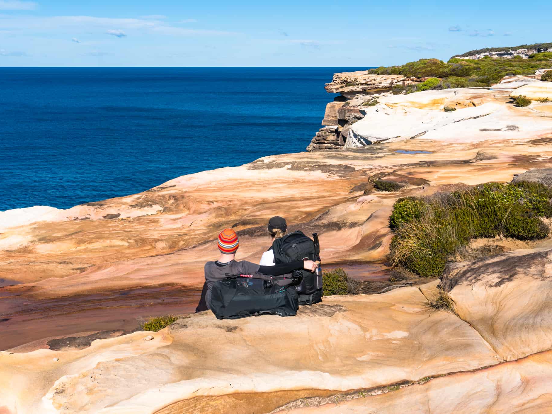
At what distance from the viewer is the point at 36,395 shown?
602 centimetres

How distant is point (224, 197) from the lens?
19677 millimetres

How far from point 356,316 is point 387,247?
4.64 m

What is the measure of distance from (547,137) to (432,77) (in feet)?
116

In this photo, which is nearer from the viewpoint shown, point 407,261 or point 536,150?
point 407,261

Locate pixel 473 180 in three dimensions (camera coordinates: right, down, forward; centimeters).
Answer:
(737, -101, 1802)

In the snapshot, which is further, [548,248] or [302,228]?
[302,228]

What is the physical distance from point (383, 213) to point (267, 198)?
6833 mm

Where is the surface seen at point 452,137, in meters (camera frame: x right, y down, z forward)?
(10.34, -4.09, 28.22)

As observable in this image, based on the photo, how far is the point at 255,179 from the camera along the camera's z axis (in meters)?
22.9

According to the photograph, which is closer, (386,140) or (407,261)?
(407,261)

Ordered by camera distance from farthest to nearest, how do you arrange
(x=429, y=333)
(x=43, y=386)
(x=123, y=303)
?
(x=123, y=303) → (x=429, y=333) → (x=43, y=386)

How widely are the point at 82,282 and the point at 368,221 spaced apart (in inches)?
318

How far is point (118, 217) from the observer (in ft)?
64.0

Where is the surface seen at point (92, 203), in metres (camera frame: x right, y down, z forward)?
(-8.10, -0.16, 20.86)

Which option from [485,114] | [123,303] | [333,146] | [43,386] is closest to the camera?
[43,386]

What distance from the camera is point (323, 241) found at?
13540 mm

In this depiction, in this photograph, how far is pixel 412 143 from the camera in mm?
28260

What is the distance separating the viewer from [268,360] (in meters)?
6.73

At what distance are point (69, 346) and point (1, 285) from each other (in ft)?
26.7

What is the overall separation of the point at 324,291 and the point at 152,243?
890 cm

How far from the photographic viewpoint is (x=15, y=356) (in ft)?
23.5

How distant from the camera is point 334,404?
19.3 feet
